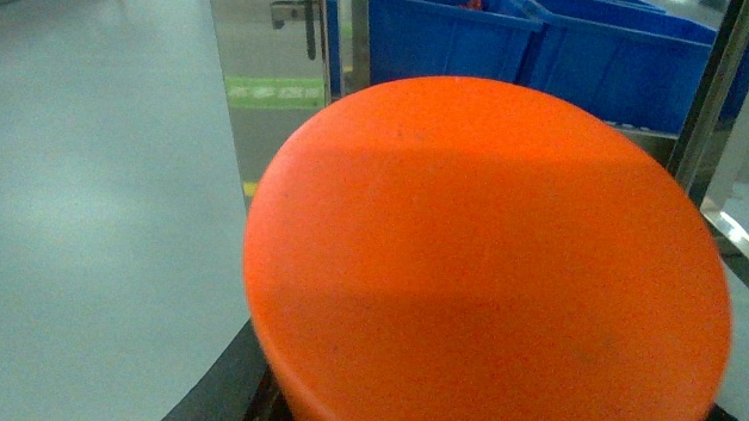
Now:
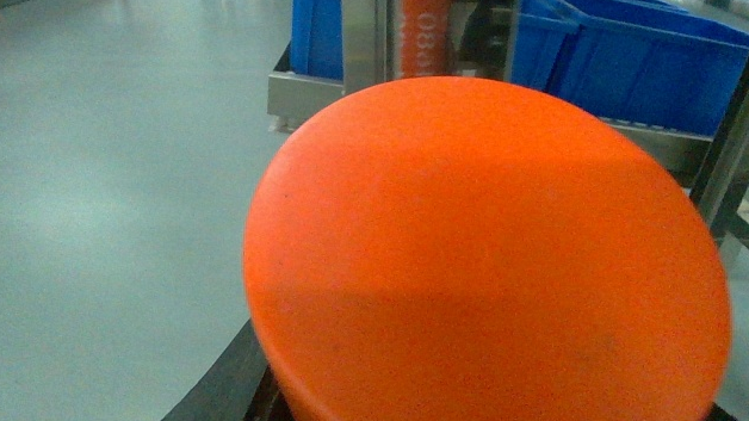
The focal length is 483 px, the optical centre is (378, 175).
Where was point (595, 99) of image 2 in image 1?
[564, 97]
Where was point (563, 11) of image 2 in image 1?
[530, 9]
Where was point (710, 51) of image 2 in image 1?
[676, 50]
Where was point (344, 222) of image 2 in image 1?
moved
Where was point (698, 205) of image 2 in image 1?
hidden
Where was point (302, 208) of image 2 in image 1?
moved
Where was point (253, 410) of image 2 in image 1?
on the gripper
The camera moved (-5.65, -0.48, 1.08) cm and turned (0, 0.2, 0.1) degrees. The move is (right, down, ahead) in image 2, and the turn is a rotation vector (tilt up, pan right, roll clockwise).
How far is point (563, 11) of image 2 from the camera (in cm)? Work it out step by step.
Same point in image 1: (530, 9)
Lens distortion: small
With the camera's turn undone = (530, 9) rotated by (0, -0.2, -0.1) degrees = (528, 9)
Parallax in x = 528 - 563 = -35 px
Pixels from centre = 528 - 378 = 150 px
Depth = (focal length * move right - pixels from centre * move ahead) / parallax = (483 * (-5.65) - 150 * 1.08) / (-35) = (-2728.95 - 162) / (-35) = -2890.95 / (-35) = 82.6 cm
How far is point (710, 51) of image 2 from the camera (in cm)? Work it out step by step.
Same point in image 1: (676, 50)
Lens distortion: small
With the camera's turn undone = (676, 50) rotated by (0, -0.2, -0.1) degrees = (673, 50)
Parallax in x = 673 - 710 = -37 px
Pixels from centre = 673 - 378 = 295 px
Depth = (focal length * move right - pixels from centre * move ahead) / parallax = (483 * (-5.65) - 295 * 1.08) / (-37) = (-2728.95 - 318.6) / (-37) = -3047.55 / (-37) = 82.4 cm
